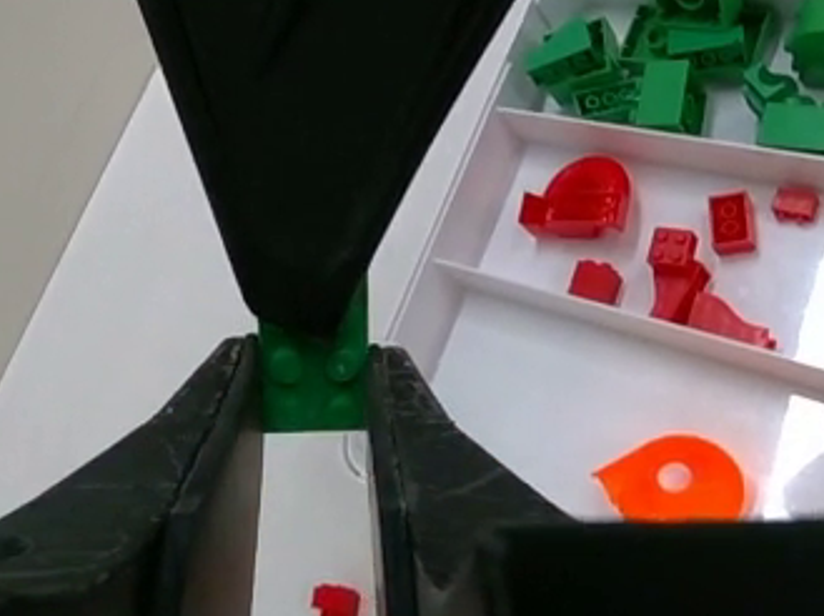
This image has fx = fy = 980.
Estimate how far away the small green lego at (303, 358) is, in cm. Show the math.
Physical size ≈ 1.6 cm
Endpoints: (262, 360), (370, 355)
Size in the image = √((370 - 262)² + (360 - 355)²) = 108 px
Distance from the camera = focal length × physical size / size in the image = 980 × 1.6 / 108 = 14.5 cm
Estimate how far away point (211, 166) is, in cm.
12.7
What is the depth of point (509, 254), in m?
0.471
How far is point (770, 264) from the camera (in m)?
0.401
